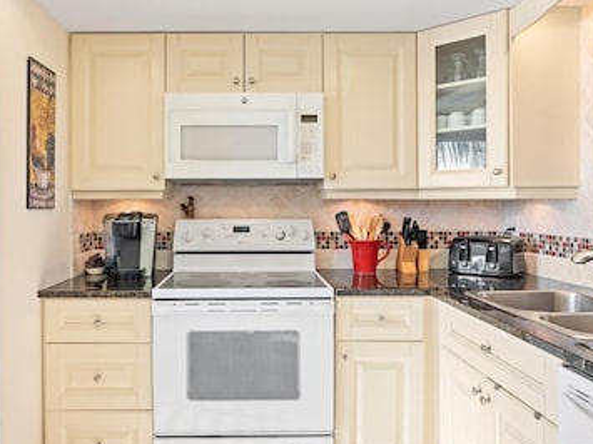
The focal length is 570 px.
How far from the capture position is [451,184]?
111 inches

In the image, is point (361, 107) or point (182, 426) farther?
point (361, 107)

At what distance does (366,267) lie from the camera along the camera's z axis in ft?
9.80

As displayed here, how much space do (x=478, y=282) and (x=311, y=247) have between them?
0.84m

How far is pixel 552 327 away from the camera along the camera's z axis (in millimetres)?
1732

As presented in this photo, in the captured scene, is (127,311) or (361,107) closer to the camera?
(127,311)

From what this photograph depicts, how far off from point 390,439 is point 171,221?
1.55 m

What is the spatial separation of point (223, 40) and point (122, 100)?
1.91 ft

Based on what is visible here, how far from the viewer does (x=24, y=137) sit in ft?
7.24

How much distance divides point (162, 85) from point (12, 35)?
813 mm

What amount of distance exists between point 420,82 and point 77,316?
1.97 m

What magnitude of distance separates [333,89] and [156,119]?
2.94 ft

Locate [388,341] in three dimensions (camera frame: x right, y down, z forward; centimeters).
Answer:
(39, 52, 255)

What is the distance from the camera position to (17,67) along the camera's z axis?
2.14 meters

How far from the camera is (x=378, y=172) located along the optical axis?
292 centimetres

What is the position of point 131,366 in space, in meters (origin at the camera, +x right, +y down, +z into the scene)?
(-0.72, 0.63, 2.46)

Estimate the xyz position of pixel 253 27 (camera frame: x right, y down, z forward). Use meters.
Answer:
(-0.21, -0.95, 2.76)

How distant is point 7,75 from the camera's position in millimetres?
2057

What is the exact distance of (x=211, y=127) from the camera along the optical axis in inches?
110

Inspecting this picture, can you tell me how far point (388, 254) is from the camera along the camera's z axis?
319cm
